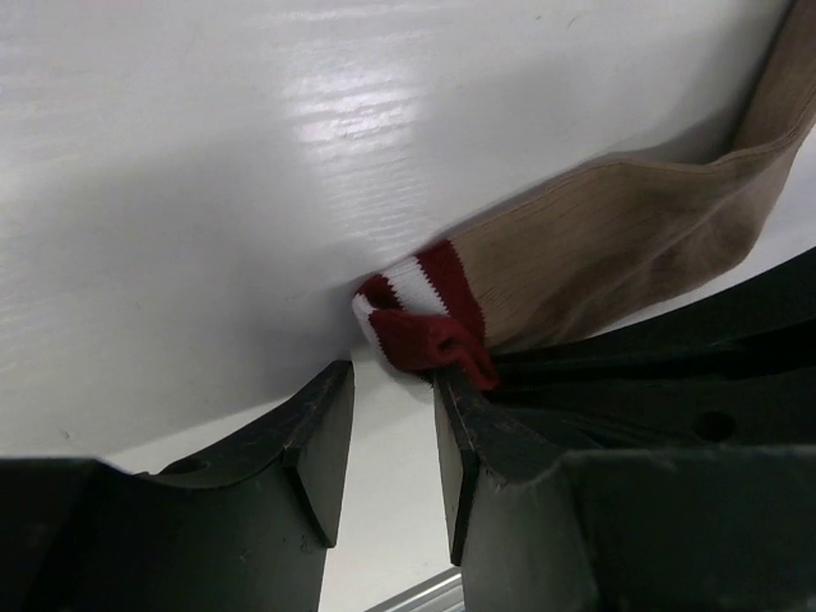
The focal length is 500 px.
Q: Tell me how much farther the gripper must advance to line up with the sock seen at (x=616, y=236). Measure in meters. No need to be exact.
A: Looks like 0.04 meters.
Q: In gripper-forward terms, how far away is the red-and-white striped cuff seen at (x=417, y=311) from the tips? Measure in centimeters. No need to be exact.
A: The red-and-white striped cuff seen at (x=417, y=311): 1 centimeter.
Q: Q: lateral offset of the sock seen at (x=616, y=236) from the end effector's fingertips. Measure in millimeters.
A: Probably 71 millimeters right.
